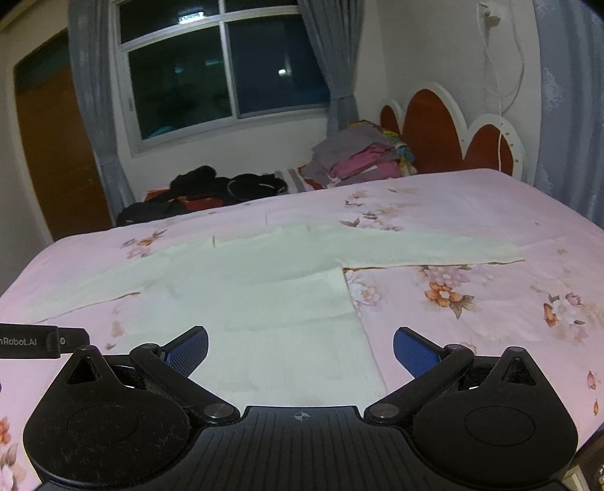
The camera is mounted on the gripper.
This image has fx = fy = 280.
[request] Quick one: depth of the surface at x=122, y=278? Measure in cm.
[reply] 52.0
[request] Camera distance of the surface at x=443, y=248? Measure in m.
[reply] 0.492
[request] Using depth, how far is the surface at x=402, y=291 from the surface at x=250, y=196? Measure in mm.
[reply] 1193
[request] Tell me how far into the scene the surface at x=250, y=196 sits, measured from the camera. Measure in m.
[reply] 1.455
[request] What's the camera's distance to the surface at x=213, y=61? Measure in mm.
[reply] 1651
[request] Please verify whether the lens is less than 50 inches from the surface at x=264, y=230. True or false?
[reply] True.
